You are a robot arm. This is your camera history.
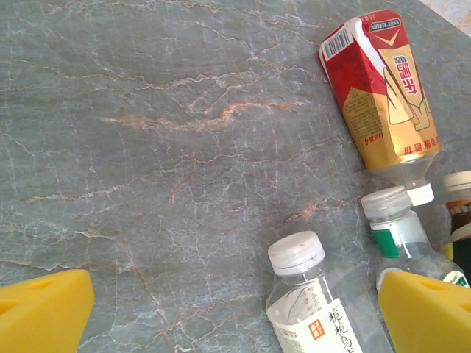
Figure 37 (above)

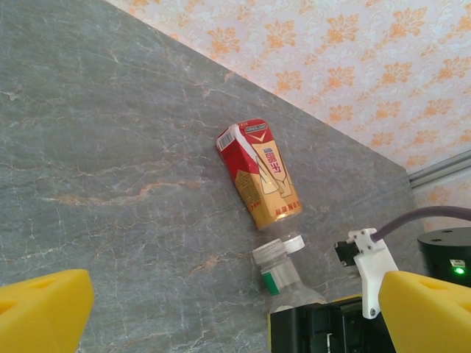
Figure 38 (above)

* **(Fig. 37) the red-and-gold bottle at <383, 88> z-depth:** 25 cm
